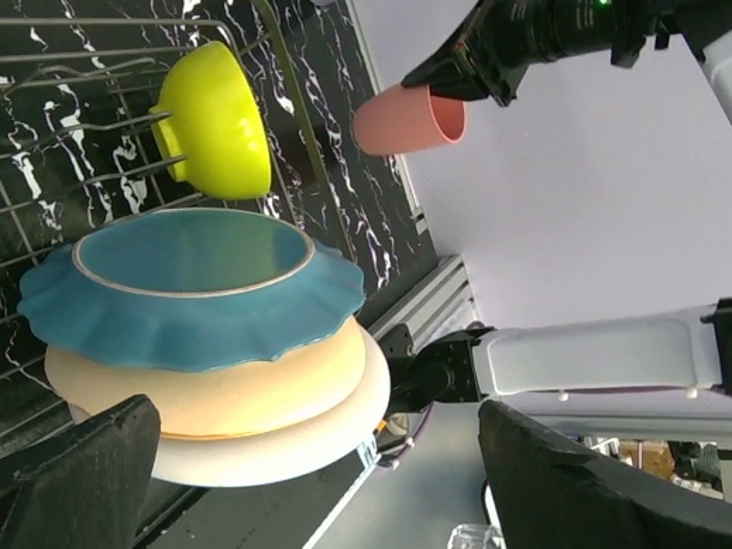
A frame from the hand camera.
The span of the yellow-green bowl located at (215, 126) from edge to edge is 72 mm.
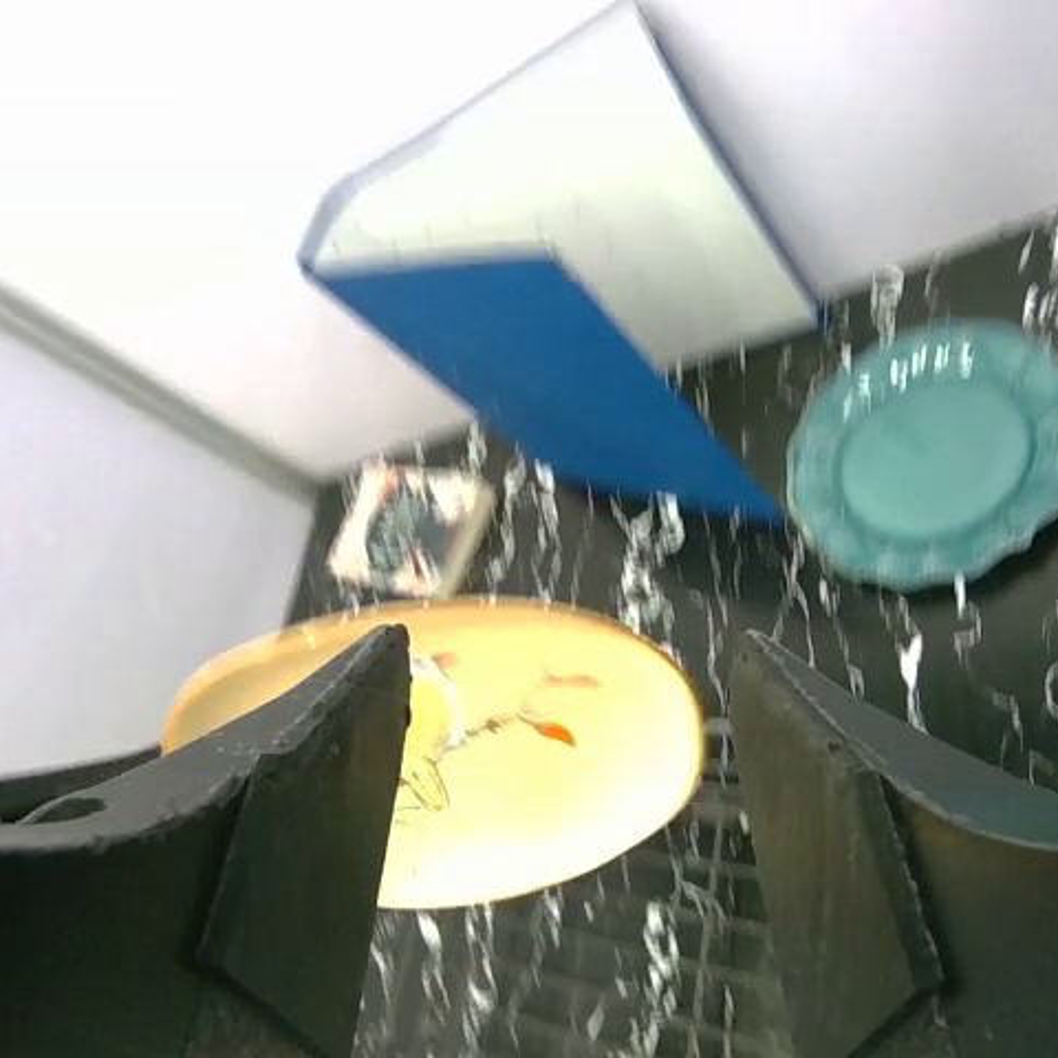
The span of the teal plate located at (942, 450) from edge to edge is 204 mm.
